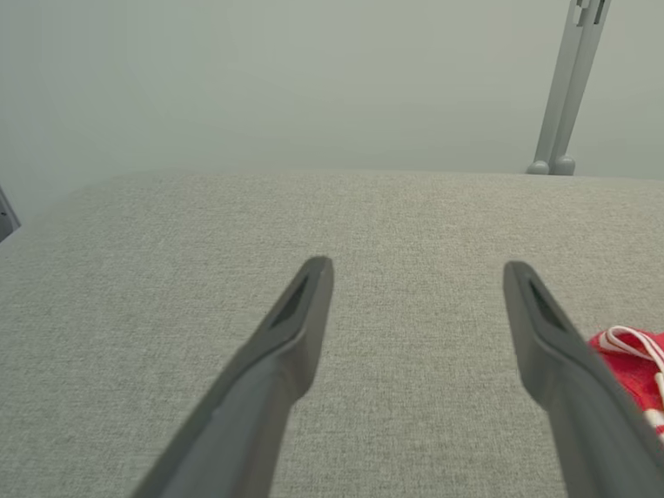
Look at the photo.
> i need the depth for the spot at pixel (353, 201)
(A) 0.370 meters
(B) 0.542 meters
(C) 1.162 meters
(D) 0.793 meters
A
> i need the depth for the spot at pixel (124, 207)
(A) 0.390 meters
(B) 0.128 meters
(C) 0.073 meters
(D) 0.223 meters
A
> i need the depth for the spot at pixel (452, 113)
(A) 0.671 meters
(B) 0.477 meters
A
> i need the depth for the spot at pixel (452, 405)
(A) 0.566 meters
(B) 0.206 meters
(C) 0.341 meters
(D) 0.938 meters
B
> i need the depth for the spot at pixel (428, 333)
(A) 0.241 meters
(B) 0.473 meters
A
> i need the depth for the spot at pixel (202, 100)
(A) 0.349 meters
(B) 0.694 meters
B
